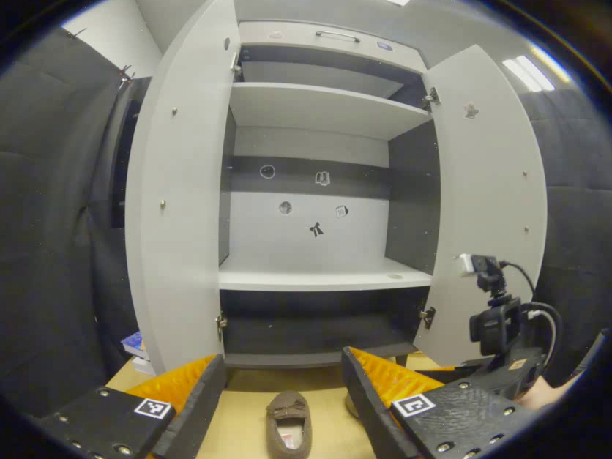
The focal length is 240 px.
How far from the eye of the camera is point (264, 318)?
1.978 feet

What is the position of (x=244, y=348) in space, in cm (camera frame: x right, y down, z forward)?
(-12.8, 30.1, 44.4)

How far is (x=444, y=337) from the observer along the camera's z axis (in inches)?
15.42

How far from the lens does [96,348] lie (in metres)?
0.553

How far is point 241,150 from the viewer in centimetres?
62.5

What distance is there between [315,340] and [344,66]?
0.792 meters

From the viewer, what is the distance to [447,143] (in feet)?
1.436

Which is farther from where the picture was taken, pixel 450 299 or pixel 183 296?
pixel 450 299

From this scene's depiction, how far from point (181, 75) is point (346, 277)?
466 mm

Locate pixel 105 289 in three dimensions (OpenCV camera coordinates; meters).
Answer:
(-0.821, 0.281, 0.670)

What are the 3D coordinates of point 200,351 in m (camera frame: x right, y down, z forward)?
(-0.137, 0.187, 0.250)

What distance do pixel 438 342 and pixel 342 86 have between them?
78.8cm

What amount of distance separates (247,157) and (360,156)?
0.343m

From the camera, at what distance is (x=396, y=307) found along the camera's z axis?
0.606 meters

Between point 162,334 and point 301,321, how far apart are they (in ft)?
1.661

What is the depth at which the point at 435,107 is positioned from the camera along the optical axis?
0.449 meters

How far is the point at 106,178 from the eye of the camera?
0.641m

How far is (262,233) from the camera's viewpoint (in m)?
0.659

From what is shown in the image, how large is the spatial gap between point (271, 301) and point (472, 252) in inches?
21.73

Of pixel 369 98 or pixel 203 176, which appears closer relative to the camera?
pixel 203 176

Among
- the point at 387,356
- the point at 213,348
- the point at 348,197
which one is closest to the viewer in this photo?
the point at 213,348

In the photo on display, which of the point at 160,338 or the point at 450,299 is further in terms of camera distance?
the point at 450,299

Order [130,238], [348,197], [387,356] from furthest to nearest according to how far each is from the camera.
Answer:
1. [348,197]
2. [387,356]
3. [130,238]
